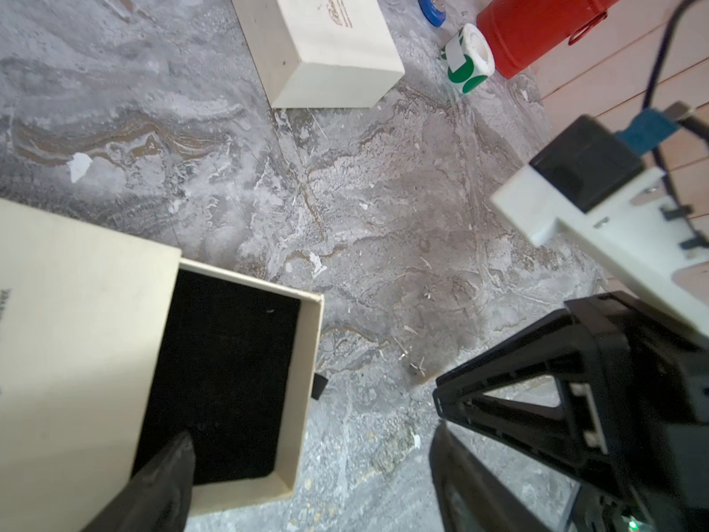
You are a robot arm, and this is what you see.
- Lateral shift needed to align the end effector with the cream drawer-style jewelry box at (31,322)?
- 7.1cm left, roughly.
